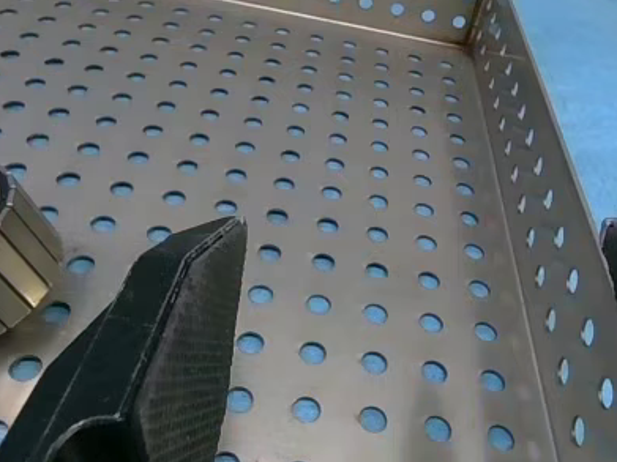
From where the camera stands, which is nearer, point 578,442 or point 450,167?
point 578,442

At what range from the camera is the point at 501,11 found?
23.3 cm

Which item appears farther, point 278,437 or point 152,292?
point 278,437

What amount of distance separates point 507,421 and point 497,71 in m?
0.14

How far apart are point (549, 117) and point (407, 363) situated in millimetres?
82

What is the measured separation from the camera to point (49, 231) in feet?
0.47

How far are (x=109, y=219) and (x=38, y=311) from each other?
3.3 centimetres

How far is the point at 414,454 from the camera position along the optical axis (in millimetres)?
134

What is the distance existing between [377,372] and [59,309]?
77 mm

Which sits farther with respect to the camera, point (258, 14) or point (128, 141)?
point (258, 14)

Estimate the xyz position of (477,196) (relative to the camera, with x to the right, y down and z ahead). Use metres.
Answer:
(0.055, -0.011, 0.200)

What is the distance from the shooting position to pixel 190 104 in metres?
0.21

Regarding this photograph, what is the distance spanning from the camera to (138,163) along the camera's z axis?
0.624 ft

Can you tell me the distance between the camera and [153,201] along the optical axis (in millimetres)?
180

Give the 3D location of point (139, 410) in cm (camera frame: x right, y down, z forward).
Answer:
(-1.6, 1.7, 6.3)

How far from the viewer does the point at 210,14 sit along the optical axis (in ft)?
0.86

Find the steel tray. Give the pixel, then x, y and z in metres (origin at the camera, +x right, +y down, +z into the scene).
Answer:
(329, 112), at (0.008, -0.043, 0.223)

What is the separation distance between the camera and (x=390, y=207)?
19.0cm
